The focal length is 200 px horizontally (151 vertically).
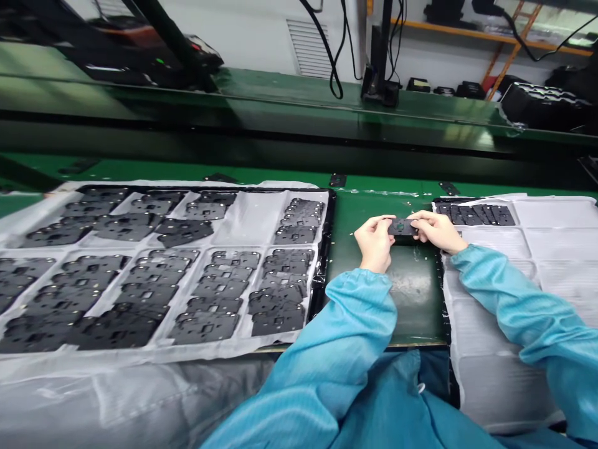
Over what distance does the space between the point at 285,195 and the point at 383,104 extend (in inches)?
31.19

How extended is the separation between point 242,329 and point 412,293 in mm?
266

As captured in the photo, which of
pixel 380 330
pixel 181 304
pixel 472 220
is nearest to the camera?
pixel 380 330

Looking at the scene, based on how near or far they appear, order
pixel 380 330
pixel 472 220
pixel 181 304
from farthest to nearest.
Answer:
1. pixel 181 304
2. pixel 472 220
3. pixel 380 330

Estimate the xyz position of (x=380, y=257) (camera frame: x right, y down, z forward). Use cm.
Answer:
(11.6, 7.3, 29.8)

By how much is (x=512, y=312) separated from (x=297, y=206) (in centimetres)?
47.9

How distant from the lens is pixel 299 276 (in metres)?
0.39

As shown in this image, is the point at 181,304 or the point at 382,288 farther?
the point at 181,304

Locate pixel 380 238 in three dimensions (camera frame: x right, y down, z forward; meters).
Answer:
(0.116, 0.031, 0.299)

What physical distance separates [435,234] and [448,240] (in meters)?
0.03

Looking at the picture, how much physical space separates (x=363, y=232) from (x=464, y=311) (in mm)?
246

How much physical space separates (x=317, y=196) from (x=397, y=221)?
0.23m

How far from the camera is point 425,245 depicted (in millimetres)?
361

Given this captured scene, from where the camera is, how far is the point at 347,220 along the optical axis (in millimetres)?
445

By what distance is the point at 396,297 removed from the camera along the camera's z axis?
0.32m

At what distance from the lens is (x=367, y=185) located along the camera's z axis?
522 millimetres

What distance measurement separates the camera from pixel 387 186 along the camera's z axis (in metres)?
0.50

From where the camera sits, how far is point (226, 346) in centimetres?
35.4

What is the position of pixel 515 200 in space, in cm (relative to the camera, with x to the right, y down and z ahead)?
(45.1, -7.4, 28.2)

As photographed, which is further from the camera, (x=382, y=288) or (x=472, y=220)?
(x=472, y=220)

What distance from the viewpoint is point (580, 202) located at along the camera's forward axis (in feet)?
0.68

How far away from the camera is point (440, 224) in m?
0.28
